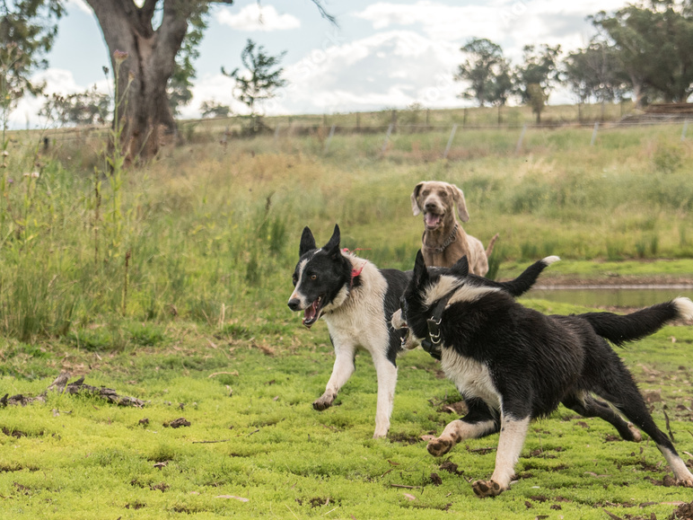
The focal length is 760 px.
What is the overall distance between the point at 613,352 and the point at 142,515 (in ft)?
11.1

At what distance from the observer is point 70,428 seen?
18.4 feet

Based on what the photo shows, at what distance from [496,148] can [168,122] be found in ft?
47.0

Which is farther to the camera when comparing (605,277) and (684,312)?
(605,277)

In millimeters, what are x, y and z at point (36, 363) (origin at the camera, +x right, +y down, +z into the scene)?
(-3050, 1015, 7461)

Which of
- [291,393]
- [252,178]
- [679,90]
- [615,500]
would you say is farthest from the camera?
[679,90]

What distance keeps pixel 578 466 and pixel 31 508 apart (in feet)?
11.9

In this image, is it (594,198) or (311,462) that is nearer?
(311,462)

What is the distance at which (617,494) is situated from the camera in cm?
480

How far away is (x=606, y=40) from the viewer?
6601 centimetres

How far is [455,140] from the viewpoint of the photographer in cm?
3550

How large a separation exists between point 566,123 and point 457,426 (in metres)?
42.2

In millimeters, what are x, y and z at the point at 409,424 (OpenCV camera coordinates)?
(539, 1400, 6472)

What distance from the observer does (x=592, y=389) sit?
5.27 metres

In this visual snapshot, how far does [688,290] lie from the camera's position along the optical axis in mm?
16093

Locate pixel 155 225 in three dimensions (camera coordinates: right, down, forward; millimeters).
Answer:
(-2838, -507, 11300)

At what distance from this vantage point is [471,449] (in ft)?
19.2

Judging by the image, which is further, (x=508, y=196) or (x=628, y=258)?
(x=508, y=196)

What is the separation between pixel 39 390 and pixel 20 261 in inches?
84.9

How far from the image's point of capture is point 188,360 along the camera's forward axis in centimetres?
830

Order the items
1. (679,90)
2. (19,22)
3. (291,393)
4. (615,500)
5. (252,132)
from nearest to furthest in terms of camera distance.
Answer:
(615,500) → (291,393) → (19,22) → (252,132) → (679,90)

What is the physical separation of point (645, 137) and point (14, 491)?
32.4m

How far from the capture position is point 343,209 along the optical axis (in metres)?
21.9
